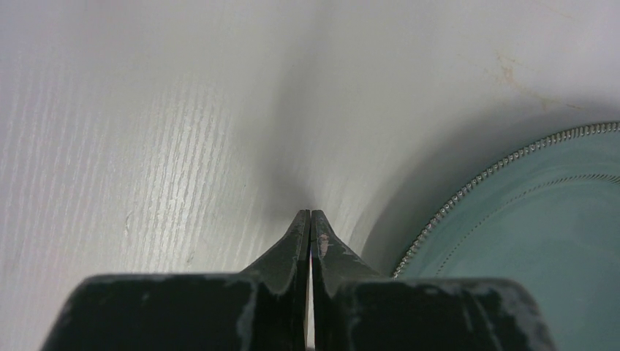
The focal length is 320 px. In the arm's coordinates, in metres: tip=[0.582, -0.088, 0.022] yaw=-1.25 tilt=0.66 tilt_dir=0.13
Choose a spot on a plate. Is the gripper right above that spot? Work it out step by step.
Plate: pixel (523, 228)
Where the gripper would land: (309, 213)
Offset right in the image ~ 0.116 m
Offset up in the image ~ -0.014 m
Image right, in the arm's axes = (cos(yaw), sin(yaw)) = (cos(-1.25), sin(-1.25)) = (0.315, -0.949)
Image up, in the arm's axes = (-sin(yaw), cos(yaw)) = (0.949, 0.315)
Move = offset right * image right + offset up * image up = 0.116 * (0.315, -0.949) + (-0.014) * (0.949, 0.315) = (0.023, -0.114) m
Target = tip + move = (0.582, -0.088) + (0.023, -0.114) = (0.605, -0.202) m
Length of the move = sqrt(0.023**2 + (-0.114)**2) = 0.116 m
Lined up (within 0.02 m)? 0.116 >= 0.02, so no
